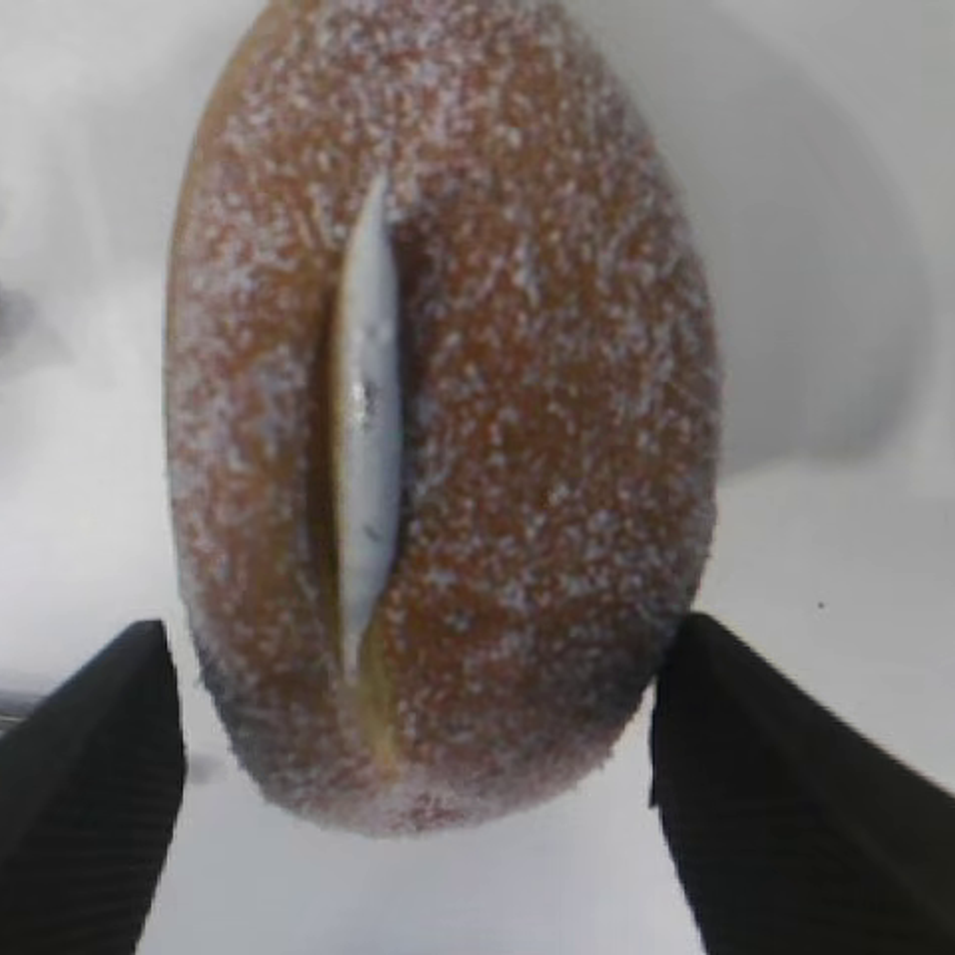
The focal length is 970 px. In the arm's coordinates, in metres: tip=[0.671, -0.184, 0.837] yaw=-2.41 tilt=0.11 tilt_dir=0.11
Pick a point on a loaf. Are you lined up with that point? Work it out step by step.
Loaf: at (516, 398)
Spot straight below the gripper: (410, 643)
Offset right in the picture ≈ 0.011 m
Offset up in the picture ≈ 0.039 m
Picture right, in the arm's axes = (cos(yaw), sin(yaw)) = (cos(-2.41), sin(-2.41)) = (-0.744, -0.668)
Picture up, in the arm's axes = (-sin(yaw), cos(yaw)) = (0.668, -0.744)
Move = offset right × picture right + offset up × picture up = 0.011 × (-0.744, -0.668) + 0.039 × (0.668, -0.744) = (0.018, -0.036) m
Goal = tip + move = (0.671, -0.184) + (0.018, -0.036) = (0.689, -0.220) m
Length of the move = √(0.018² + (-0.036)²) = 0.040 m
Lined up (within 0.02 m)? 0.040 ≥ 0.02, so no
